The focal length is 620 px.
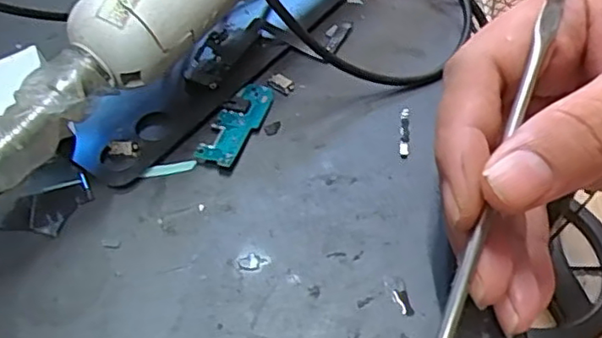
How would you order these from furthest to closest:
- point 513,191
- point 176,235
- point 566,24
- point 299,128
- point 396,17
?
point 396,17, point 299,128, point 176,235, point 566,24, point 513,191

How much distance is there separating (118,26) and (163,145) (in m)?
0.054

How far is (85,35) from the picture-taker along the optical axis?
0.199 m

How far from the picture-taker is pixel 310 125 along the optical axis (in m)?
0.246

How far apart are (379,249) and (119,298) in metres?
0.088

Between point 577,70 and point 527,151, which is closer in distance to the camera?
point 527,151

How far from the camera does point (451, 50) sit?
0.269 meters

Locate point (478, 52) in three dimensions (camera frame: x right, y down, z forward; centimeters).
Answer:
(5.4, -3.5, 18.8)

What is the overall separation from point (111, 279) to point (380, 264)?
0.296 ft

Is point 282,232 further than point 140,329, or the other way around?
point 282,232

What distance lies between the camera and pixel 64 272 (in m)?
0.207

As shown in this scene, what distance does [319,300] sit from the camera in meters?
0.200

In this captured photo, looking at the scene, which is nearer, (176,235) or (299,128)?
(176,235)

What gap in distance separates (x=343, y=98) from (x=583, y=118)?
10.6 centimetres

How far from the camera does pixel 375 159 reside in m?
0.235

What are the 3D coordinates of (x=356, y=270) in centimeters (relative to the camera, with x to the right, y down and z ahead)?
(1.9, 3.4, 20.7)

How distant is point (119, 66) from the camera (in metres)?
0.202

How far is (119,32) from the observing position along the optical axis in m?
0.197

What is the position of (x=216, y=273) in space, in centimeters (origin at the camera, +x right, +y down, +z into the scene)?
(-2.8, 3.5, 20.7)

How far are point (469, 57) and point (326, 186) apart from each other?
0.232ft

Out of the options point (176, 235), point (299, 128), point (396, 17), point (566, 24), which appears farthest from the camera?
point (396, 17)

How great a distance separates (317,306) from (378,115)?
0.086 metres

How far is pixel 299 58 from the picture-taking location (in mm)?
267
